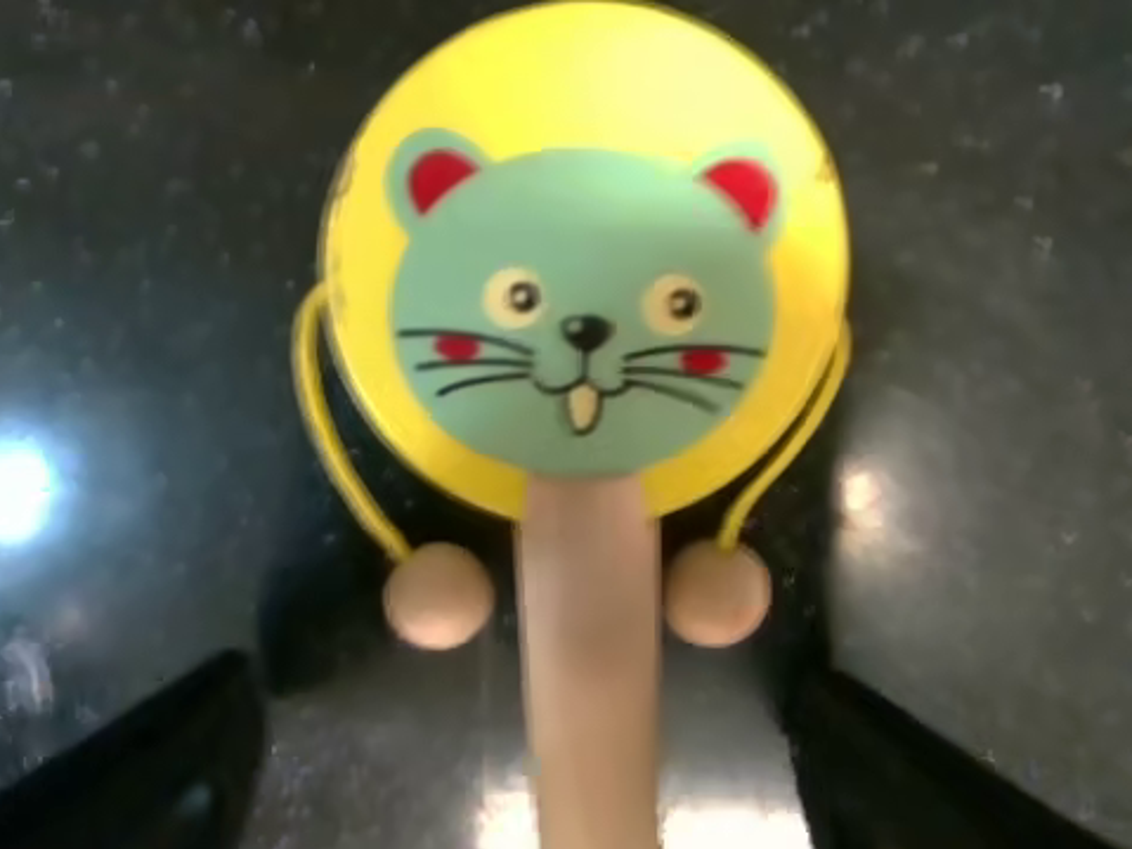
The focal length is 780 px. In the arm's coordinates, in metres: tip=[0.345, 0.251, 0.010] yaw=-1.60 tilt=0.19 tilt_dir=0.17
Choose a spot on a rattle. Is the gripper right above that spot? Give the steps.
Rattle: pixel (580, 294)
Spot straight below the gripper: (539, 670)
Offset right in the image ≈ 0.004 m
Offset up in the image ≈ 0.050 m
Image right, in the arm's axes = (cos(yaw), sin(yaw)) = (cos(-1.60), sin(-1.60)) = (-0.029, -1.000)
Image up, in the arm's axes = (-sin(yaw), cos(yaw)) = (1.000, -0.029)
Move = offset right · image right + offset up · image up = 0.004 · (-0.029, -1.000) + 0.050 · (1.000, -0.029) = (0.050, -0.005) m
Target = tip + move = (0.345, 0.251) + (0.050, -0.005) = (0.395, 0.246) m
Length of the move = √(0.050² + (-0.005)²) = 0.050 m
Lined up (within 0.02 m)? 0.050 ≥ 0.02, so no
